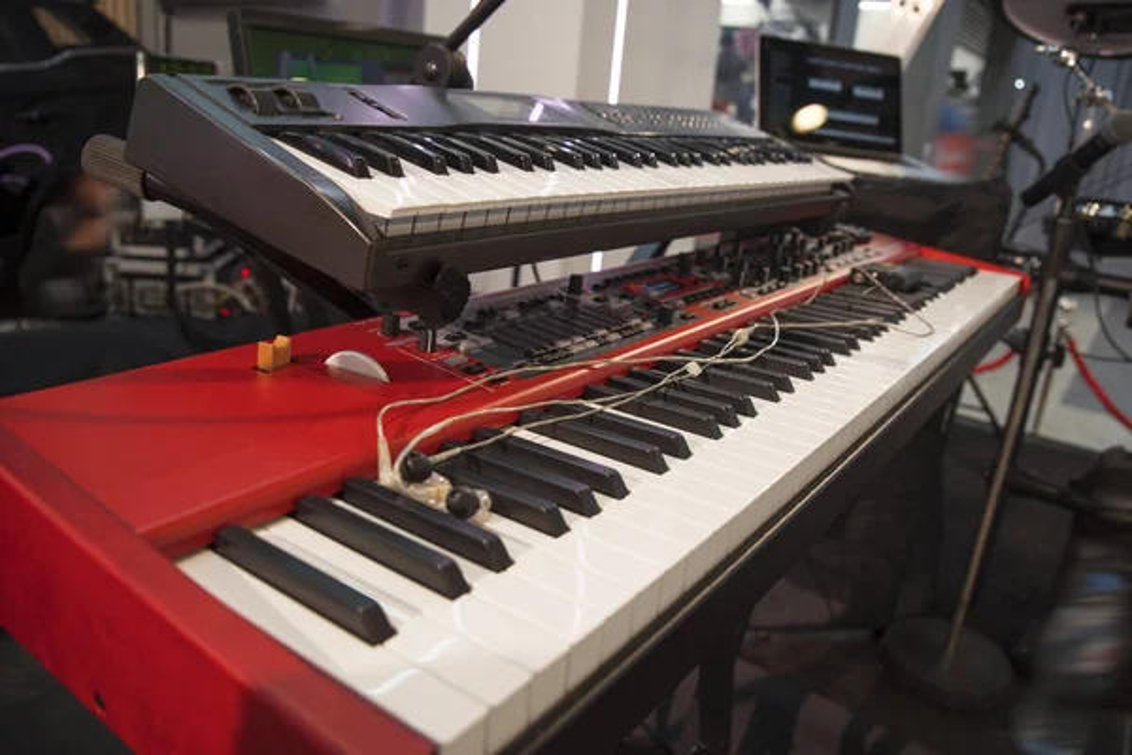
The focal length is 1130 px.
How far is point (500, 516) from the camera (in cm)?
51.8
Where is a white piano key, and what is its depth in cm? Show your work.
Location: (451, 616)
Opposite edges: (278, 521), (565, 676)
Size in the image = sqrt((565 - 278)**2 + (676 - 521)**2) = 326 px
True size ~ 12.7 cm
Depth = focal length * true size / size in the image = 1130 * 12.7 / 326 = 44.0 cm
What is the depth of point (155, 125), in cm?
58.7
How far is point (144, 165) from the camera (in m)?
0.596
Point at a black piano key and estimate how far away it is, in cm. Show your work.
Location: (306, 584)
Opposite edges: (217, 533), (393, 635)
Size in the image = sqrt((393 - 217)**2 + (635 - 533)**2) = 203 px
True size ~ 8.0 cm
Depth = focal length * true size / size in the image = 1130 * 8.0 / 203 = 44.5 cm
